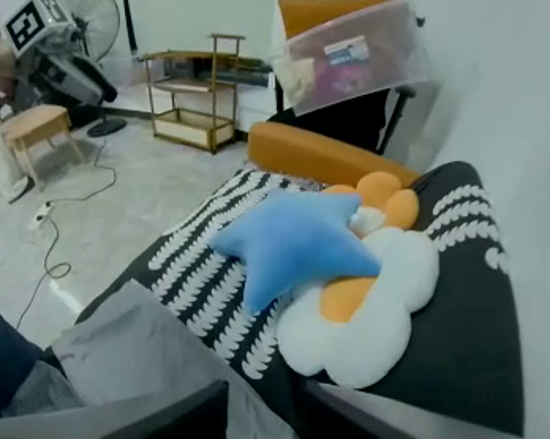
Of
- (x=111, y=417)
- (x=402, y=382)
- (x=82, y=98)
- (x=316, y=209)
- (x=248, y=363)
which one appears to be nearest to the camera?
(x=111, y=417)

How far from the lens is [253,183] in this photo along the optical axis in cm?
78.4

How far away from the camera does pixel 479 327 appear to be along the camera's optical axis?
19.6 cm

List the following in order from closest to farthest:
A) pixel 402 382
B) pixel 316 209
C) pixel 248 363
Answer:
pixel 402 382
pixel 248 363
pixel 316 209

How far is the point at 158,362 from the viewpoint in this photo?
1.133 feet

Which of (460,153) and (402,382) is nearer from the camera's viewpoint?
(402,382)

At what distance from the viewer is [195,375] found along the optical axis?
336 mm

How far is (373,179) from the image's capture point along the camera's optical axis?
25.95 inches

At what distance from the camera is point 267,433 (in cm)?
27.8

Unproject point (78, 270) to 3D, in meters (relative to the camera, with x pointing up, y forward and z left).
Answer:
(-0.191, 0.863, 0.871)

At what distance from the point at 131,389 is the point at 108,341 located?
11.2 centimetres

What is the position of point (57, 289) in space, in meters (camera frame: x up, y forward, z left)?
(-0.256, 0.776, 0.930)

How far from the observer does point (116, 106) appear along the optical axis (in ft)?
6.592

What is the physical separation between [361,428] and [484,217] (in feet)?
1.370

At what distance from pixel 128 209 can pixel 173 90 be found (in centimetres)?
87.8

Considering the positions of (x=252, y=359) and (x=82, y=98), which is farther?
(x=252, y=359)

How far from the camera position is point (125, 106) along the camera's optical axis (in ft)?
6.513

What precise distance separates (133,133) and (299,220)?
204.8cm

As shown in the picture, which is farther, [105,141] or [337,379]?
[105,141]

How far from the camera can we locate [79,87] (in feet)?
0.814

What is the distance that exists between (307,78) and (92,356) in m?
1.131

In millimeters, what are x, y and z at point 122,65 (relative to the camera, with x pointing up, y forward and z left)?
(1361, 1722, 1251)

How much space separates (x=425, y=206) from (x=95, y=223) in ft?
4.576
